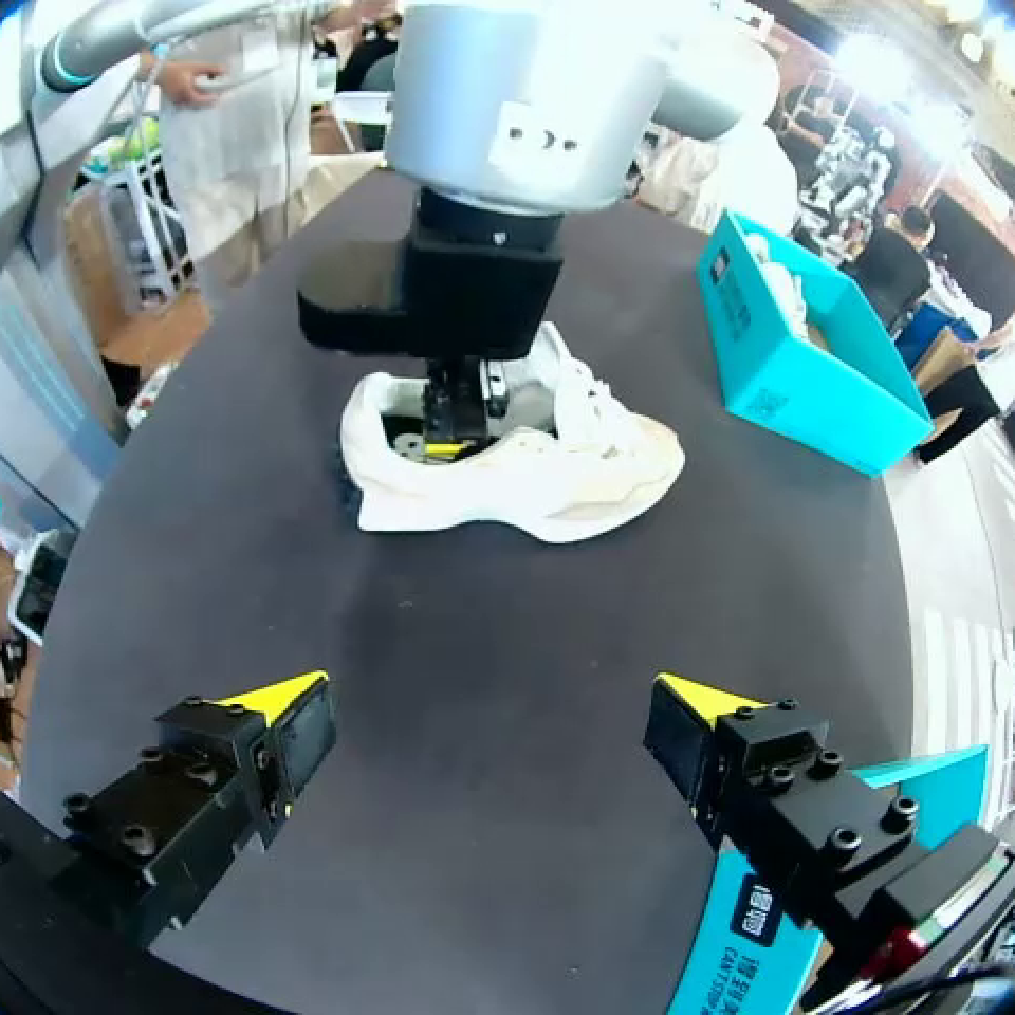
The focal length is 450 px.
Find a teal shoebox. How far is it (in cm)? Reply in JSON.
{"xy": [851, 402], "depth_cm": 39.2}
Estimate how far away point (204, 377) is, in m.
0.399
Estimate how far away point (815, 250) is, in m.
2.747
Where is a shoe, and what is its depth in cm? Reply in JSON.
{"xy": [578, 464], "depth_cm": 30.9}
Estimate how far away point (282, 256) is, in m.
0.509
